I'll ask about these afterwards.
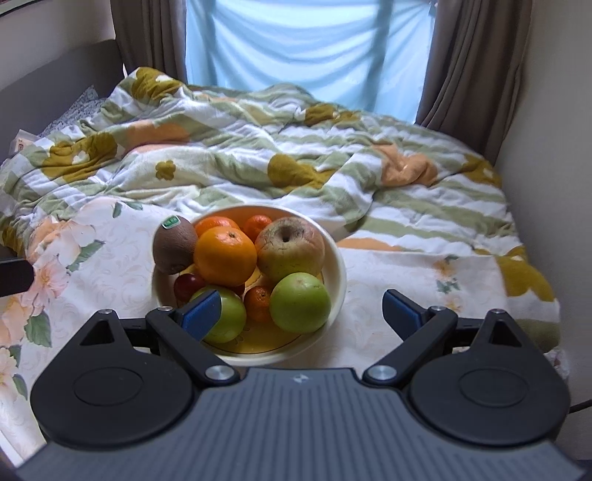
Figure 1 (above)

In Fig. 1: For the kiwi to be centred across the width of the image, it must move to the right.
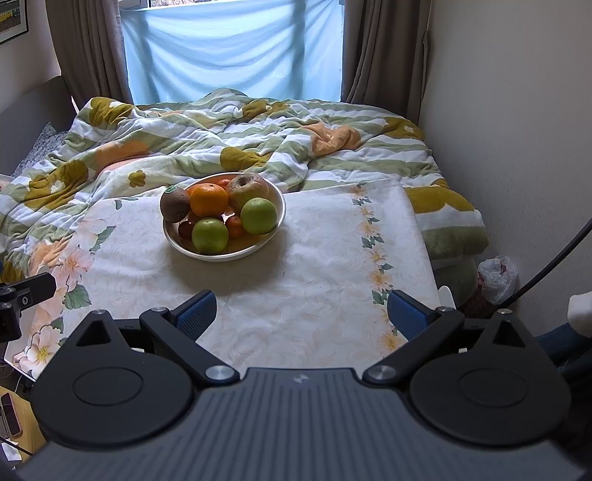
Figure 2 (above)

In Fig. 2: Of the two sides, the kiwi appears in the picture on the left.
